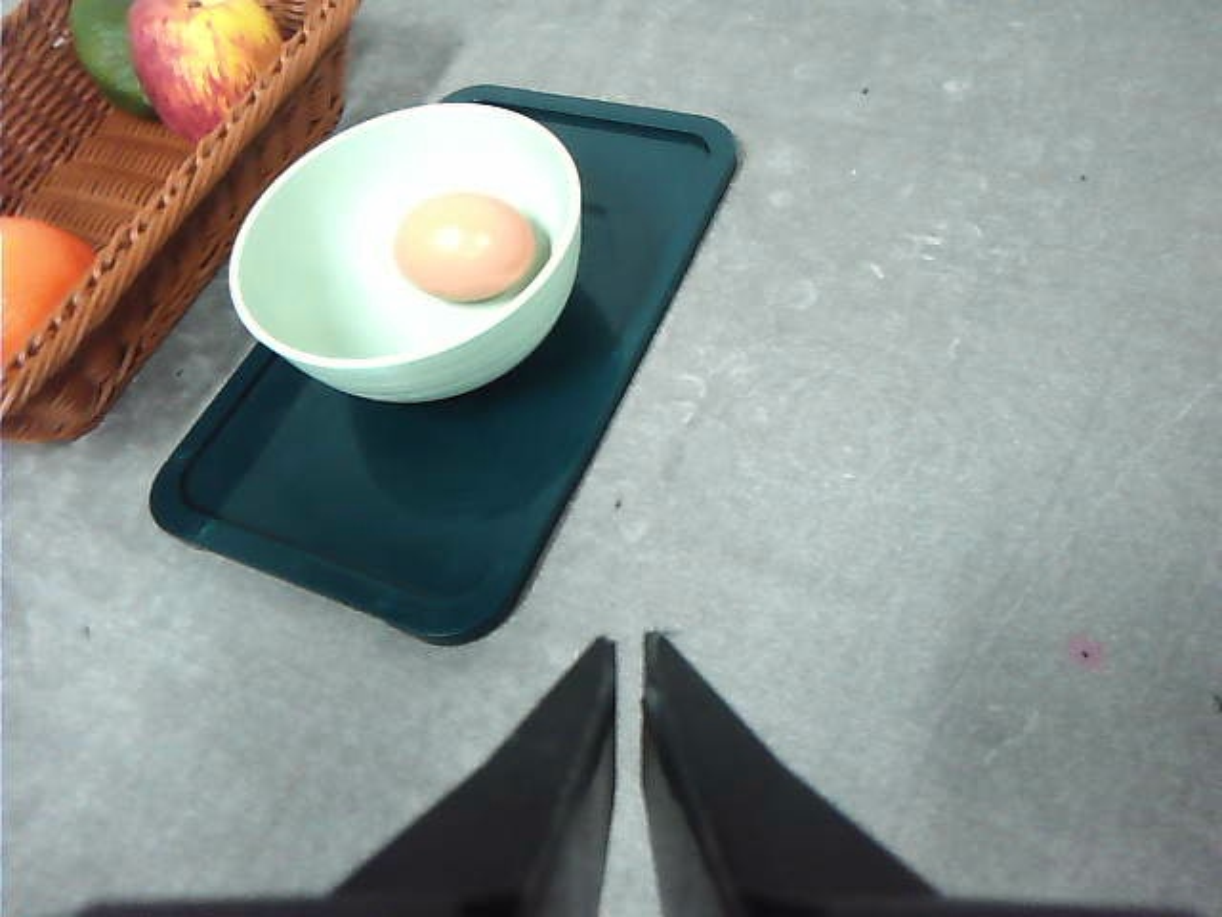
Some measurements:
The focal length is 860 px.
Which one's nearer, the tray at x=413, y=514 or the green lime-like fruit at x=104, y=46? Pretty sure it's the tray.
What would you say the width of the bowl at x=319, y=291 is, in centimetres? Probably around 12.9 centimetres.
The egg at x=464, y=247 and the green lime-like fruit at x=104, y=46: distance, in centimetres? Around 24.5 centimetres, point to point.
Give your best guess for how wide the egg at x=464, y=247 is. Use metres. About 0.060 metres.
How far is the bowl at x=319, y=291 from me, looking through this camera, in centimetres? Looks like 34.8 centimetres.
